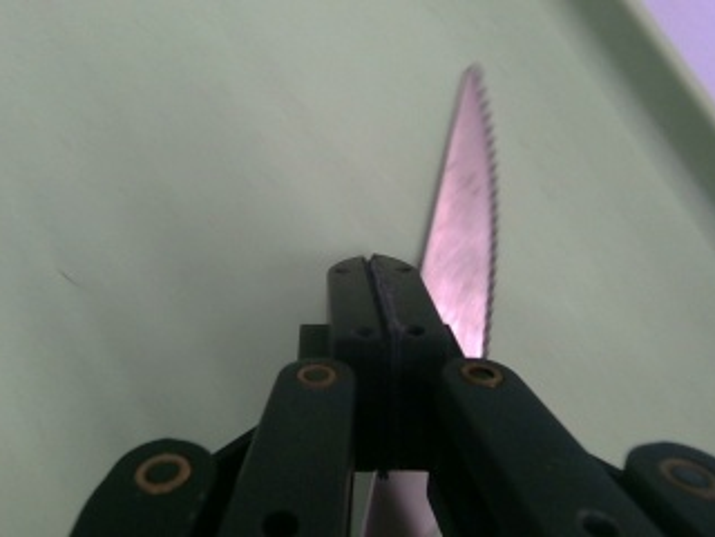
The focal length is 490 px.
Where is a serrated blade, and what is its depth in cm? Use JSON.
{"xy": [456, 269], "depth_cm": 10.1}
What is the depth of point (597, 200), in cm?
10.9
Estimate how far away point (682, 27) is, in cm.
11.3
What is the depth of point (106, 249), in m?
0.120
